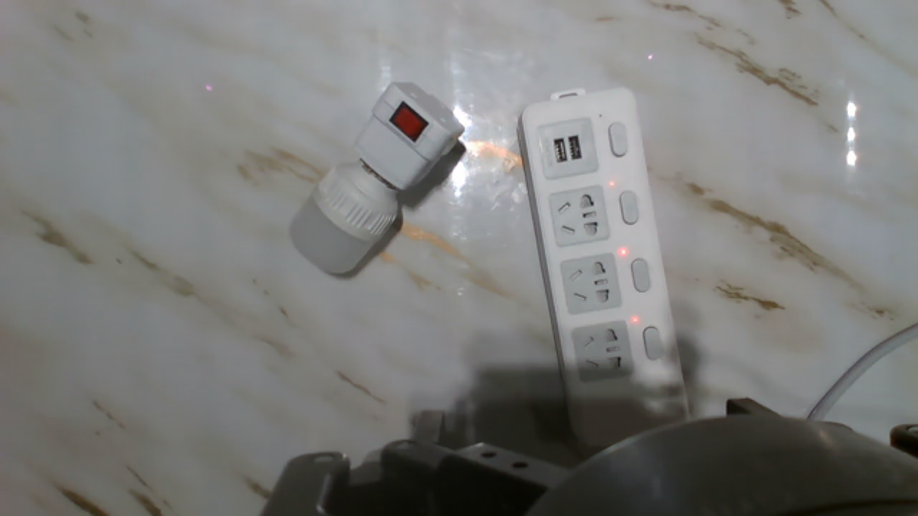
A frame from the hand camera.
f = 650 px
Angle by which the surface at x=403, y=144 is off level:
24°
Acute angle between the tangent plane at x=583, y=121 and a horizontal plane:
2°
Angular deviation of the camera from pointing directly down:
1°
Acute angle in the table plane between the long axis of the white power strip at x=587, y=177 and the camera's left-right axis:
80°
